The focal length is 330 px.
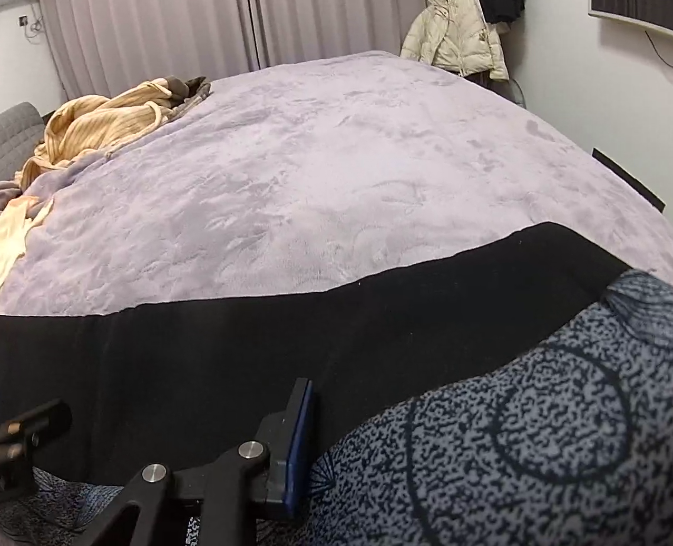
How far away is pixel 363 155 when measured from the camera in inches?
13.10

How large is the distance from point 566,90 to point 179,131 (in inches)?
59.15

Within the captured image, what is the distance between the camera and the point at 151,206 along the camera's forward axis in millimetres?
349

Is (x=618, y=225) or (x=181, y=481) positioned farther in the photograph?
(x=618, y=225)

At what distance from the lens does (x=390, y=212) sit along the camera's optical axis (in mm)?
226

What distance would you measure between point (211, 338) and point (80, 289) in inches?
8.60

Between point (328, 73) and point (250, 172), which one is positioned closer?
point (250, 172)

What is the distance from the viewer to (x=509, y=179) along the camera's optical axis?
270mm

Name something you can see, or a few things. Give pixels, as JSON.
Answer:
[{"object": "curtains", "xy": [155, 6]}, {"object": "cream jacket", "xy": [453, 27]}]

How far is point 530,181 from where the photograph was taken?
26.6 centimetres

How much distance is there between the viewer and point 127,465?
0.109m

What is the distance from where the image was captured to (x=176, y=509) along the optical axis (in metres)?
0.057

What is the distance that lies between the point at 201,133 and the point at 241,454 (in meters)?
0.593

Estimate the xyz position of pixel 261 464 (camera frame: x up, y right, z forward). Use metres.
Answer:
(-0.048, -0.020, 0.070)

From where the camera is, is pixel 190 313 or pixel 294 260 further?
pixel 294 260

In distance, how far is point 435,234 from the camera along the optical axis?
0.203m

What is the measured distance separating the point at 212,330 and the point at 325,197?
0.146 m

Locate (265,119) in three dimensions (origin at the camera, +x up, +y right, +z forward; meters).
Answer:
(0.270, -0.123, 0.515)
